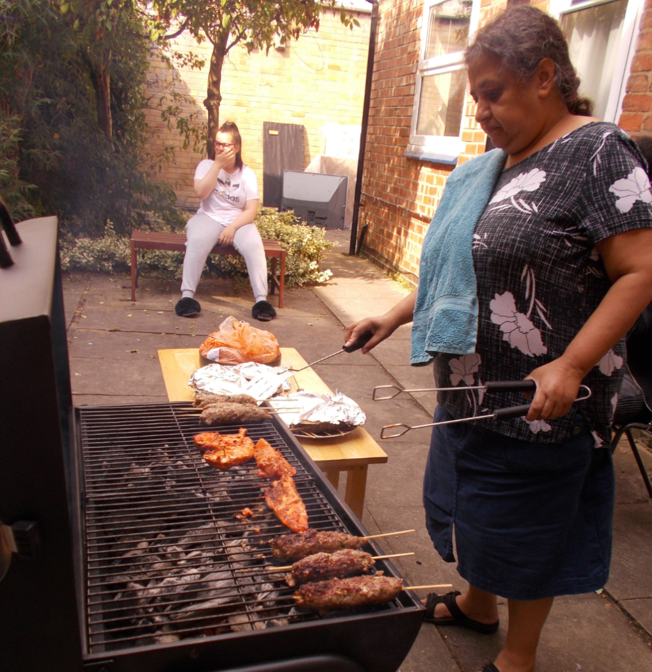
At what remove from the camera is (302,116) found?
1454 cm

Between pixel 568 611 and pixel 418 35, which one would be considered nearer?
pixel 568 611

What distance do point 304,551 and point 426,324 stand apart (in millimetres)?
782

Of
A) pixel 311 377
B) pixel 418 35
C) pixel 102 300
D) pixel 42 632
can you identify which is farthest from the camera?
pixel 418 35

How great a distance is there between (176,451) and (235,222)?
4513 millimetres

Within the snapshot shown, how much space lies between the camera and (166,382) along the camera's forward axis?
2977 mm

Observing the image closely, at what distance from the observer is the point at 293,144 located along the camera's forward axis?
572 inches

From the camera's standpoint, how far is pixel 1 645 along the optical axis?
46.6 inches

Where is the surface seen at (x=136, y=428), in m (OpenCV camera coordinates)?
(-0.73, 0.36, 2.25)

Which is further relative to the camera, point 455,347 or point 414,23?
point 414,23

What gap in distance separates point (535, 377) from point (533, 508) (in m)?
0.48

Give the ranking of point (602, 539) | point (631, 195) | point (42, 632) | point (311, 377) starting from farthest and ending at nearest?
point (311, 377)
point (602, 539)
point (631, 195)
point (42, 632)

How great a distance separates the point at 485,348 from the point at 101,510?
1.25m

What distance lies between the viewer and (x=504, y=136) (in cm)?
174

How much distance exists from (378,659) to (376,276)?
743cm

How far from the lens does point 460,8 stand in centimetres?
689

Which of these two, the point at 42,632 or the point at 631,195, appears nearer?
the point at 42,632

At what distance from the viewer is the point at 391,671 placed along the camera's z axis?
146 centimetres

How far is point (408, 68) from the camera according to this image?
8.18 metres

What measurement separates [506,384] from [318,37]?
1439 cm

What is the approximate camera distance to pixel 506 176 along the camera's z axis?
5.85 ft

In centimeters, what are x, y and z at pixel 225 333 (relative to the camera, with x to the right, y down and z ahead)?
(-56, -2, 327)

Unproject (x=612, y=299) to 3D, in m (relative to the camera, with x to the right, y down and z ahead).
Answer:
(0.73, -0.09, 1.50)
